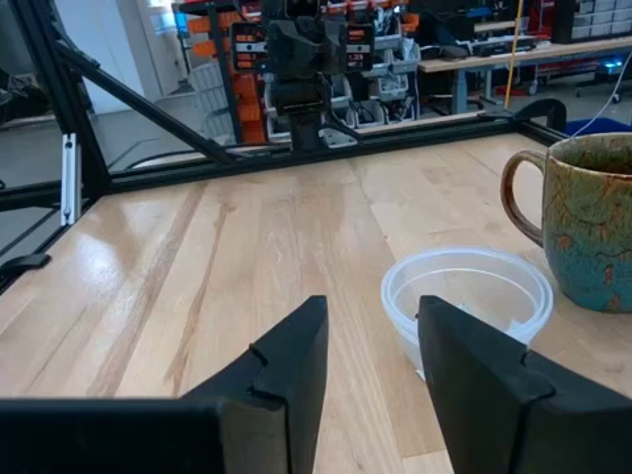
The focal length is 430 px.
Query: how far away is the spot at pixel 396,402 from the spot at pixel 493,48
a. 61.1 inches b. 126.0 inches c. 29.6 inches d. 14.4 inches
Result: b. 126.0 inches
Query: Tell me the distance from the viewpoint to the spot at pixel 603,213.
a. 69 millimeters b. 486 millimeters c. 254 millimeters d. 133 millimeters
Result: c. 254 millimeters
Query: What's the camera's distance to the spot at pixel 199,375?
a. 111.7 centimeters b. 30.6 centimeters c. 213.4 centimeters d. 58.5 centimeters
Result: b. 30.6 centimeters
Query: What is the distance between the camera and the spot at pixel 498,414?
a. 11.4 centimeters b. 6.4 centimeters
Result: b. 6.4 centimeters
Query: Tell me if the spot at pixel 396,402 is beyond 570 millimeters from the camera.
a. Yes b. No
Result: b. No
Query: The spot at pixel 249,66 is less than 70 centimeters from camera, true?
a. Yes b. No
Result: a. Yes
